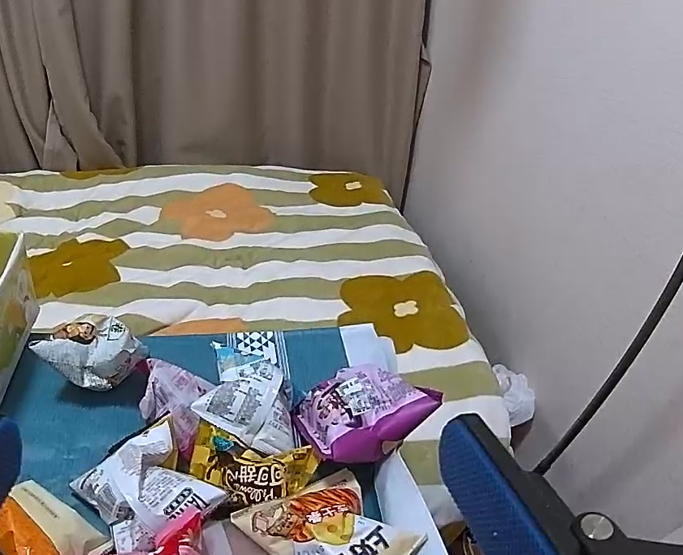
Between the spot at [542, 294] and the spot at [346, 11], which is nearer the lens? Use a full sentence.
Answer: Between the spot at [542, 294] and the spot at [346, 11], the nearer to the camera turns out to be the spot at [542, 294].
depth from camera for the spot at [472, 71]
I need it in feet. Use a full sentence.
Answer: The distance between the lens and the spot at [472, 71] is 3.9 feet.
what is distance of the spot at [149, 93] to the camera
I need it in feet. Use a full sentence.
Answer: The scene depth at the spot at [149, 93] is 4.6 feet.
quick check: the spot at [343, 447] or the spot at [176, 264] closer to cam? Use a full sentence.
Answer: Of the spot at [343, 447] and the spot at [176, 264], the camera is closer to the spot at [343, 447].
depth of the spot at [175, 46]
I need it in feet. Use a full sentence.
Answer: Measured from the camera, the spot at [175, 46] is 4.3 feet away.
